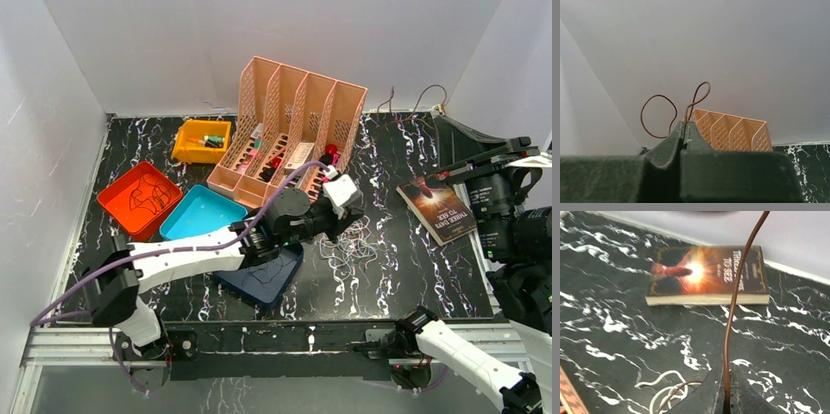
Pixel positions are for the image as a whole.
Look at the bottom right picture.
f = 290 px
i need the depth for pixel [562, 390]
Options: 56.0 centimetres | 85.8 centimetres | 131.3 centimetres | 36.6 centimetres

36.6 centimetres

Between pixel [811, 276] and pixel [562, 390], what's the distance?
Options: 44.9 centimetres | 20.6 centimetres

44.9 centimetres

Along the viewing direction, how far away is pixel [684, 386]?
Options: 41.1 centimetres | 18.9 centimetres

41.1 centimetres

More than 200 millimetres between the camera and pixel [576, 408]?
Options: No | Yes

Yes

